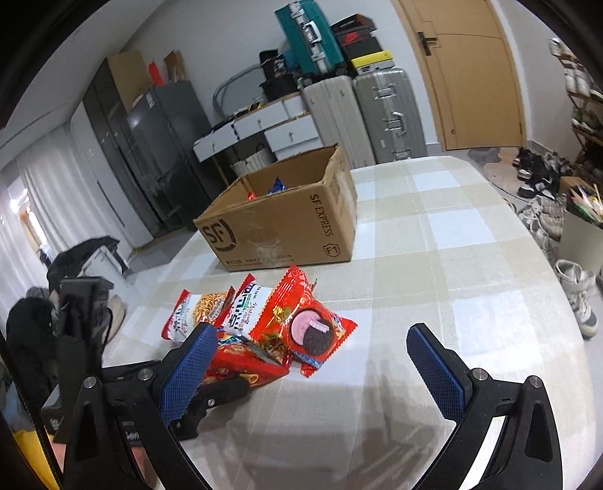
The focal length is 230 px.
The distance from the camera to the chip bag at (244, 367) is 17 centimetres.
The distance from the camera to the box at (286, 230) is 26 centimetres.
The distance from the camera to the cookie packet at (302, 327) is 16 centimetres.
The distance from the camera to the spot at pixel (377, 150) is 133 centimetres.
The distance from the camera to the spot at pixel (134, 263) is 244 centimetres.
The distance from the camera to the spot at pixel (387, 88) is 103 centimetres.
